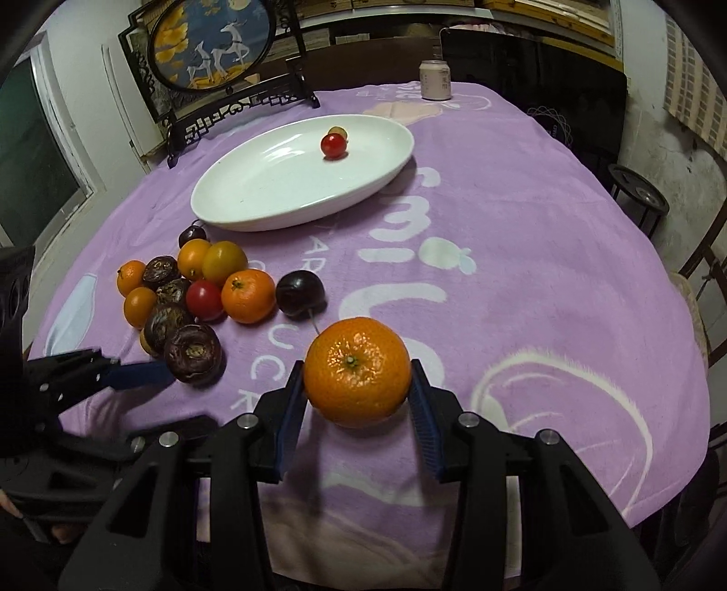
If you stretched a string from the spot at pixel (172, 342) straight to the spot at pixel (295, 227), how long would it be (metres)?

0.144 metres.

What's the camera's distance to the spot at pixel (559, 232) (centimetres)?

18.7 centimetres.

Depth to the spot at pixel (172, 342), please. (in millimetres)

144 millimetres.

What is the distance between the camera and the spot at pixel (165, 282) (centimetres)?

21.6 centimetres.

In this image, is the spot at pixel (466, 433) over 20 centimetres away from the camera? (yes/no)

No.

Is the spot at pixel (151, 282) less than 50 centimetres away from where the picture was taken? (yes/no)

Yes.

